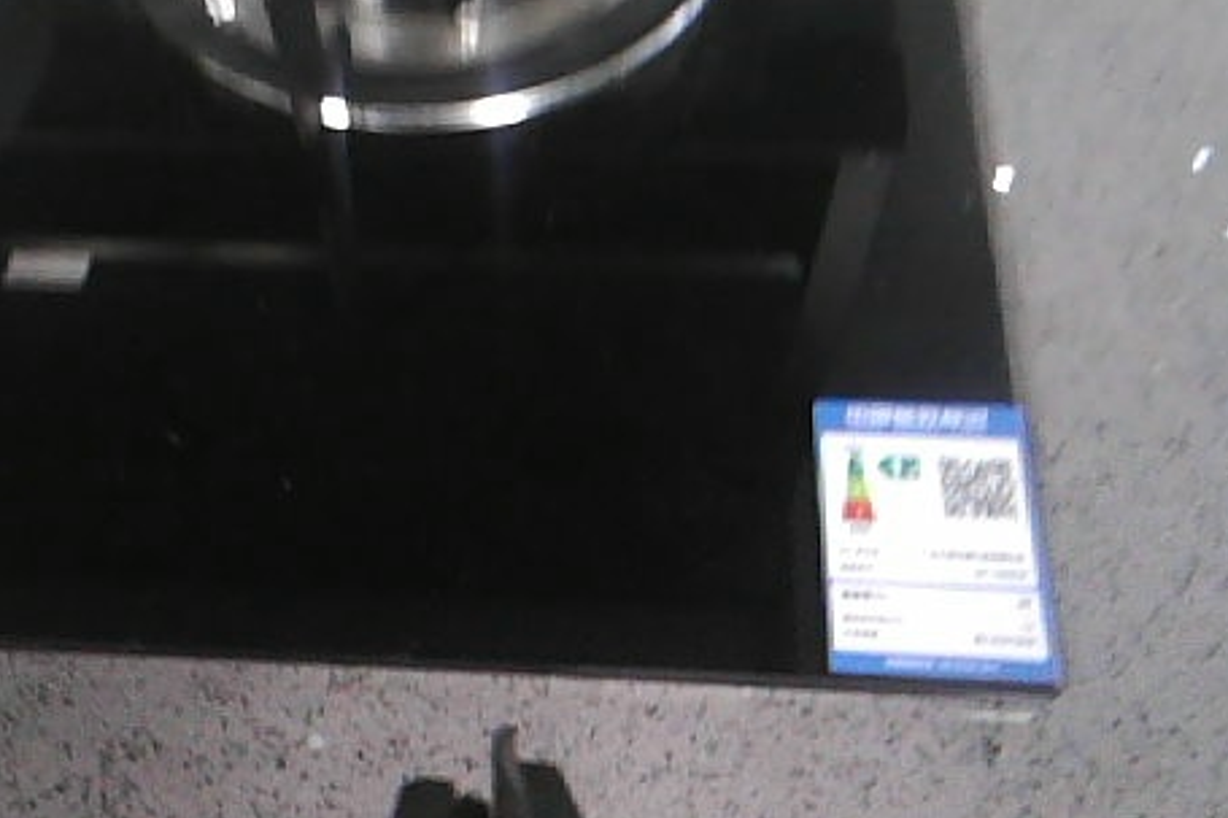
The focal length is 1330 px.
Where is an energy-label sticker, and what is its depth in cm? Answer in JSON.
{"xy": [932, 538], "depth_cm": 29.2}
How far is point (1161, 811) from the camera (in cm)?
27.0
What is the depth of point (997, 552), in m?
0.289
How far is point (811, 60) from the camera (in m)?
0.360
